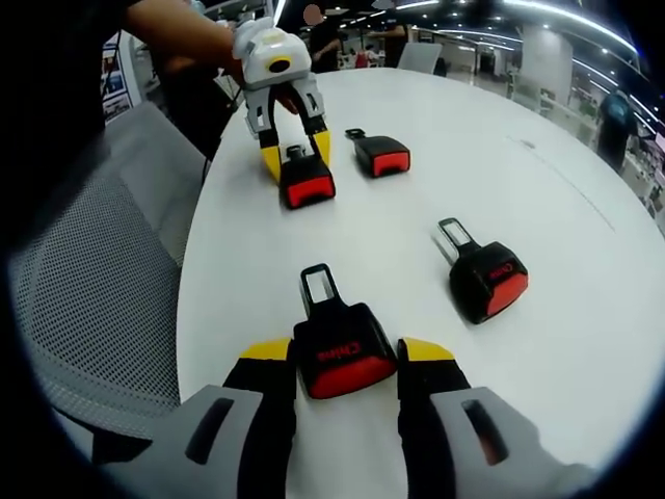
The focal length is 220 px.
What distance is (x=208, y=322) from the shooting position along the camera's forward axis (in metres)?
0.155

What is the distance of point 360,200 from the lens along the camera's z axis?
23.5 centimetres

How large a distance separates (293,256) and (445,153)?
0.279m

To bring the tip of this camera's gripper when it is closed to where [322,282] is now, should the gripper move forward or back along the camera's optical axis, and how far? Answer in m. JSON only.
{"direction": "forward", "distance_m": 0.046}

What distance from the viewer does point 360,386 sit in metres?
0.103

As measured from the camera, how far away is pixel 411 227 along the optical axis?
201 millimetres

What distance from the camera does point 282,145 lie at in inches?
14.28

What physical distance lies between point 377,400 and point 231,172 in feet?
1.230

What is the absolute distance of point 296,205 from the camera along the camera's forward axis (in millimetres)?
227

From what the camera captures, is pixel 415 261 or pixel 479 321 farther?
pixel 415 261

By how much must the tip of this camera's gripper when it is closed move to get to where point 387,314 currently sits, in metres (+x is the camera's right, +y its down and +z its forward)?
(0.030, -0.013, 0.024)

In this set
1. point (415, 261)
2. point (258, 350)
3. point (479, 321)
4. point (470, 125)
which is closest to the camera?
point (258, 350)

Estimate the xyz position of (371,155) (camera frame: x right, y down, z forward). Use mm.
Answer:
(36, -103, 233)

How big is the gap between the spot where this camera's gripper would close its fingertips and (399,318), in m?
0.045

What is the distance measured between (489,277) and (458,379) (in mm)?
85

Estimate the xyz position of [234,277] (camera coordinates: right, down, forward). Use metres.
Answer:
(-0.097, 0.028, 0.185)

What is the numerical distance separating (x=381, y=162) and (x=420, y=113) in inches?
13.08

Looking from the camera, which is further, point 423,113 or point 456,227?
point 423,113

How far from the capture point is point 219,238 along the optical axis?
22.1cm

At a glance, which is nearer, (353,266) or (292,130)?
(353,266)

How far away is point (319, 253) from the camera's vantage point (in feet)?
0.631

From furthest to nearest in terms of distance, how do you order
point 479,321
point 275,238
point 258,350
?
1. point 275,238
2. point 479,321
3. point 258,350

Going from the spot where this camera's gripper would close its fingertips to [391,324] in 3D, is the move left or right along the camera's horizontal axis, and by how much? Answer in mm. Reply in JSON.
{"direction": "right", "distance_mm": 32}

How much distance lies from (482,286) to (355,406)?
0.370ft

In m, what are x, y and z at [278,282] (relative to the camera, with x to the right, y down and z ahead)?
(-0.050, 0.030, 0.177)

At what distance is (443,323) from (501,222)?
14.2cm

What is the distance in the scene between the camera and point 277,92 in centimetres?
23.0
